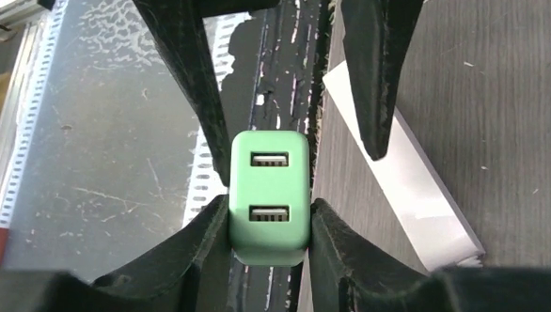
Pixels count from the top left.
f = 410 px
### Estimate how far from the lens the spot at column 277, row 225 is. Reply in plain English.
I'd estimate 0.123 metres.

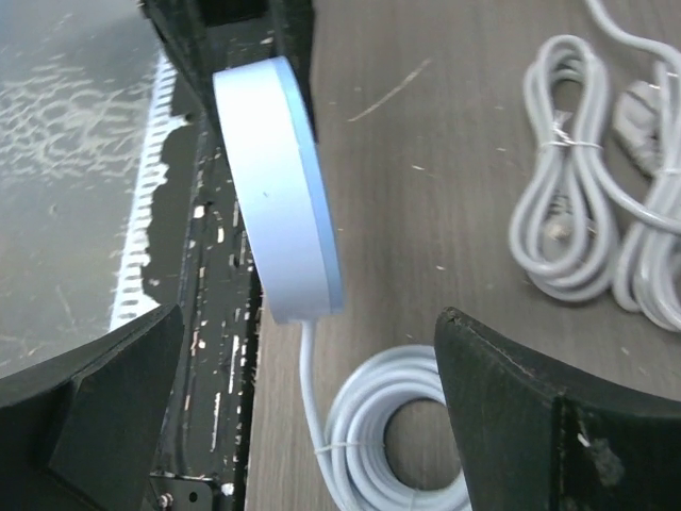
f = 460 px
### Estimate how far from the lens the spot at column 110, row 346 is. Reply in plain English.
I'd estimate 0.103 metres.

